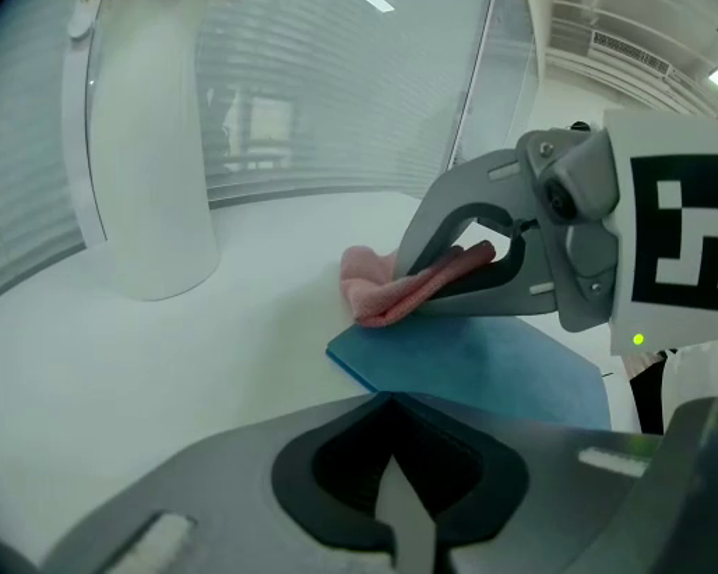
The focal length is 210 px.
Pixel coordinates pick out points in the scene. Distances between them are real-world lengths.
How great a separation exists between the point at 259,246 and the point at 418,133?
0.667 meters

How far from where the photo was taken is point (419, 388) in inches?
4.67

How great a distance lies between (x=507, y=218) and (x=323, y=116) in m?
0.454

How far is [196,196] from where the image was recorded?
15.2 cm

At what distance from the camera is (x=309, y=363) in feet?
0.436

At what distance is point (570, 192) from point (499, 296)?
0.072m

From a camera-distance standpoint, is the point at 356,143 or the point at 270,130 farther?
the point at 356,143

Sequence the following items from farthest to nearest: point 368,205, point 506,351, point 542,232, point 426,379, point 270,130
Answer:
1. point 368,205
2. point 270,130
3. point 506,351
4. point 426,379
5. point 542,232

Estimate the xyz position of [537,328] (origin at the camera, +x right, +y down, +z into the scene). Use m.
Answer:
(0.186, 0.044, 0.174)

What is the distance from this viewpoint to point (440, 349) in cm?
14.5

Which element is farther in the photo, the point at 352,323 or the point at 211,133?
the point at 211,133

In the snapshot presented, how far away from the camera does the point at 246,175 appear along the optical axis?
341 millimetres

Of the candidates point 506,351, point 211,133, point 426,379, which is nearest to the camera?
point 426,379

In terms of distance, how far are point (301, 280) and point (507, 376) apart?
19.8 centimetres

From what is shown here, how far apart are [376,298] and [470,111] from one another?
3.651 ft

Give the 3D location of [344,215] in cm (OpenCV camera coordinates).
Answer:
(-2.8, -12.9, 37.2)

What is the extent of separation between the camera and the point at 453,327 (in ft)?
0.543

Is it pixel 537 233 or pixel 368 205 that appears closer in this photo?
pixel 537 233

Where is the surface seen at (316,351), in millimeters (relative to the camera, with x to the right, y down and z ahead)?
(-30, 44, 142)

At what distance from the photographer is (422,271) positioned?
137mm

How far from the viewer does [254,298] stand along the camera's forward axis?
0.173 meters

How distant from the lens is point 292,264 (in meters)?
0.221
